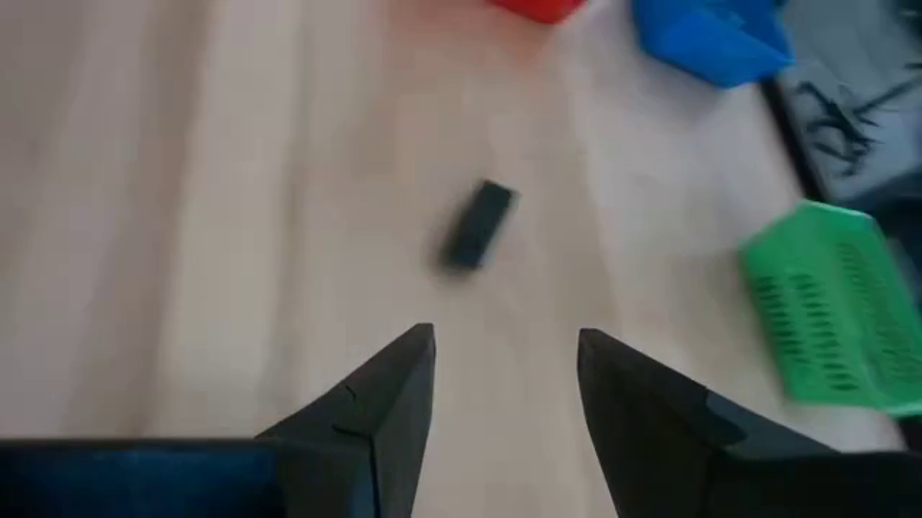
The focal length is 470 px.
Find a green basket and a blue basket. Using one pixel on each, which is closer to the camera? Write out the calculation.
Green basket: at (827, 287), depth ≈ 31.4 cm
Blue basket: at (718, 38), depth ≈ 41.3 cm
Compare the depths: 31.4 < 41.3
Answer: green basket
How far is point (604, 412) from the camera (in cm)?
8.7
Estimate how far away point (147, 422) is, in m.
0.158
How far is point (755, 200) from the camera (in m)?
0.427
